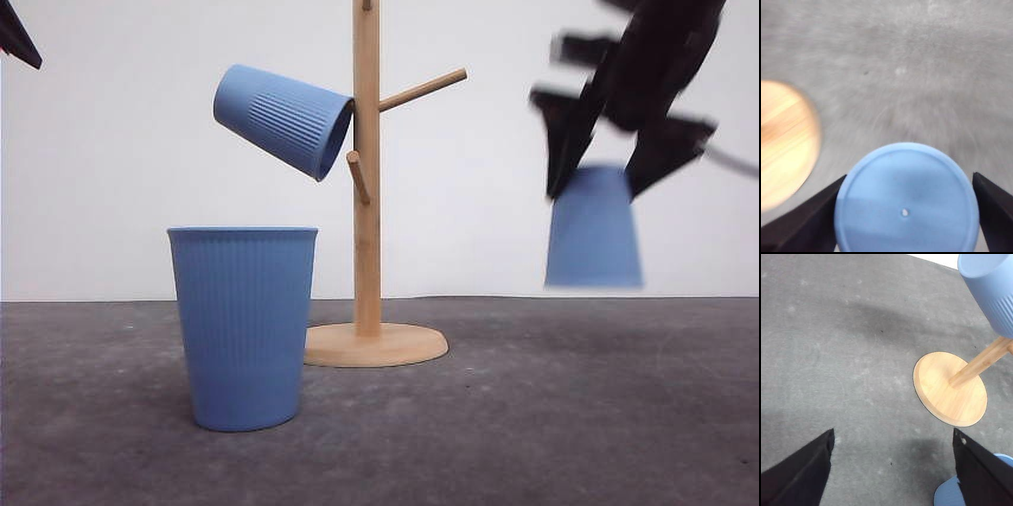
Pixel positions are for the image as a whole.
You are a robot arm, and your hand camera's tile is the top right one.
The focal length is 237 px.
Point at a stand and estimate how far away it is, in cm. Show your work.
Position in the image: (772, 147)
Opposite edges: (778, 82), (779, 204)
Span in pixels = sqrt((779 - 778)**2 + (204 - 82)**2) = 122 px
True span ~ 13.5 cm
Distance from the camera = focal length * true span / span in pixels = 237 * 13.5 / 122 = 26.2 cm
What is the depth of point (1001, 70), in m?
0.26
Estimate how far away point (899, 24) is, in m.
0.29
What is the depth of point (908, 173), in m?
0.09
